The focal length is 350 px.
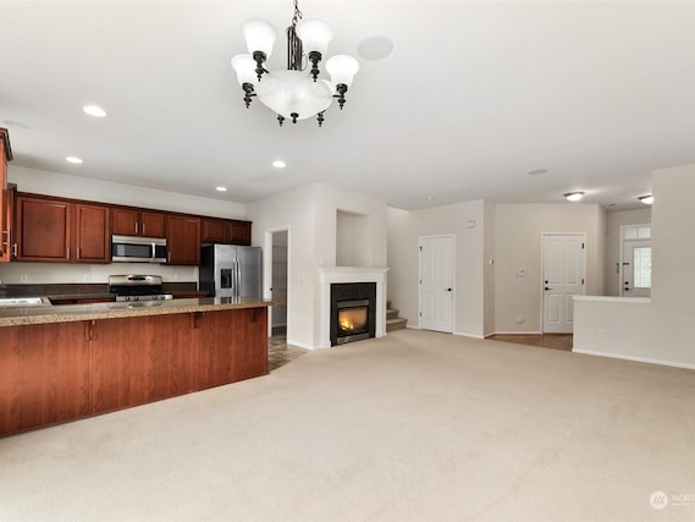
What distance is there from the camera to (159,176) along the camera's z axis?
5013 mm

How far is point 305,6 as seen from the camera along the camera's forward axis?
1798 millimetres

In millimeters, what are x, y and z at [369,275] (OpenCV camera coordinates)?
(391, 257, 6068)

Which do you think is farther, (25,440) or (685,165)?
(685,165)

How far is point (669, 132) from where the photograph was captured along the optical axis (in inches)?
131

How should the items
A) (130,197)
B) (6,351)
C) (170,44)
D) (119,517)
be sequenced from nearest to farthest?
(119,517)
(170,44)
(6,351)
(130,197)

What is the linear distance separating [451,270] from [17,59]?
635 centimetres

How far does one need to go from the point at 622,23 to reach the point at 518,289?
562 centimetres

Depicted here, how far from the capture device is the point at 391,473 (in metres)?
2.05

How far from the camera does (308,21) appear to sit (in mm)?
1597

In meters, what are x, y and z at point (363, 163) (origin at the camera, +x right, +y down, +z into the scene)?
(0.20, -1.23, 4.37)

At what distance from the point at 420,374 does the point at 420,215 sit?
4186 millimetres

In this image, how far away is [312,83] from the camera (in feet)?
6.11

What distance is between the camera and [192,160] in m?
4.31

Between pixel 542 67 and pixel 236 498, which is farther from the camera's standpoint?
pixel 542 67

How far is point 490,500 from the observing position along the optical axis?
1816mm

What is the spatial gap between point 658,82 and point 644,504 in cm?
272

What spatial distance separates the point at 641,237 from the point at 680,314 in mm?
3482

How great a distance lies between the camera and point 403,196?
243 inches

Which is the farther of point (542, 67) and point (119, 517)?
point (542, 67)

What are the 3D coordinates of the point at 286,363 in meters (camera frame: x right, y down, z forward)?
(-0.78, 1.32, 4.47)

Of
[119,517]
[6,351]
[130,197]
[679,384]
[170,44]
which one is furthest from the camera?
[130,197]

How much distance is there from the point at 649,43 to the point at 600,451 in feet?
8.46
